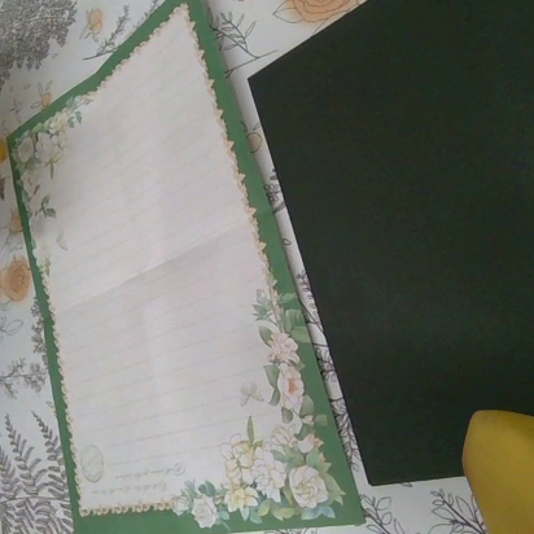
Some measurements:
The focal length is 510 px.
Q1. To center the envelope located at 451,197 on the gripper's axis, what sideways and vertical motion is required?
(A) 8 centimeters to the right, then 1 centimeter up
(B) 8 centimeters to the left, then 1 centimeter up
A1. A

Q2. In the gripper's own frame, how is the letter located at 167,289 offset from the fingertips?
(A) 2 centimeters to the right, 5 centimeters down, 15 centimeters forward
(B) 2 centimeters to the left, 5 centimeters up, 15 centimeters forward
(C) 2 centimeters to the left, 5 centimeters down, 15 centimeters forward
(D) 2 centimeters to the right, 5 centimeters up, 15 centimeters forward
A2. C

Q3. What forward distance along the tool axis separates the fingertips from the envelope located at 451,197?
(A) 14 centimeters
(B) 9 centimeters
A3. B

